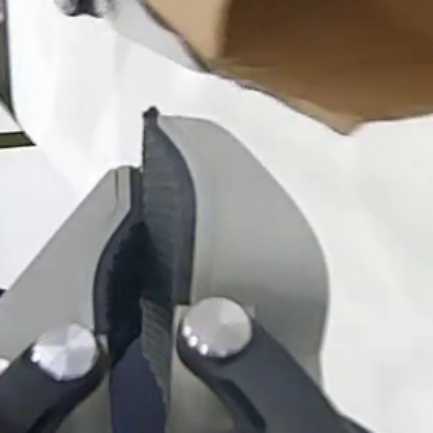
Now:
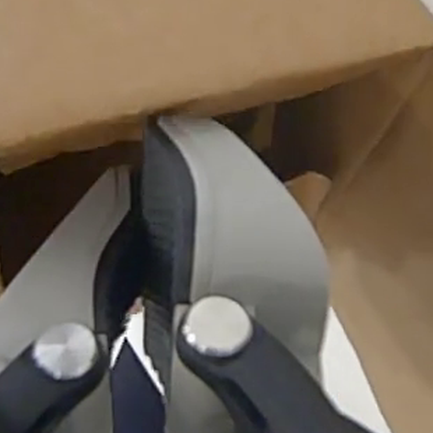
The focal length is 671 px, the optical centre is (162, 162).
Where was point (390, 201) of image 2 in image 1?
out of view
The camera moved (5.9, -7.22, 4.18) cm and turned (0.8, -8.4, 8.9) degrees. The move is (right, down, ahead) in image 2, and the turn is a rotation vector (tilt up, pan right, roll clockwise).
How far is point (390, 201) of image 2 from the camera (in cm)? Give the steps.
In image 1: out of view, so can't triangulate
Depth by eye ≈ 12.5 cm
